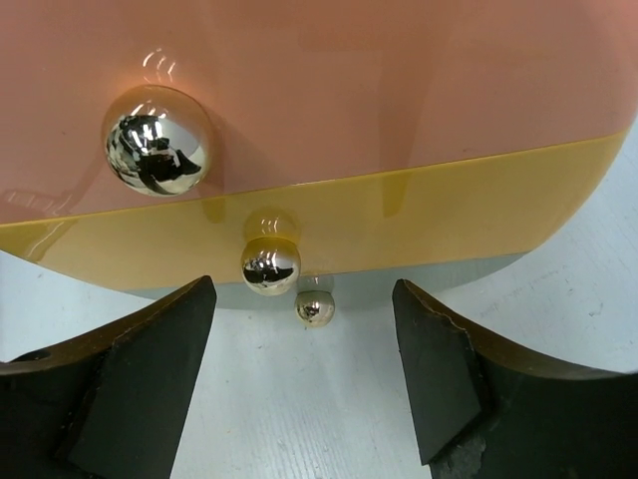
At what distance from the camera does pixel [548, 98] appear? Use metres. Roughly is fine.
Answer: approx. 0.09 m
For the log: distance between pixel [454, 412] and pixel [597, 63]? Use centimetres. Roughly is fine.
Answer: approx. 8 cm
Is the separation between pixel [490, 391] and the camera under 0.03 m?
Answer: no
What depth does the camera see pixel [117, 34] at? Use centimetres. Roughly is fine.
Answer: approx. 7 cm
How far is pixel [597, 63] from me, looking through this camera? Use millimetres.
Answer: approx. 79 mm
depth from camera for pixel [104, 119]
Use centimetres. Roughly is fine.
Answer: approx. 8 cm
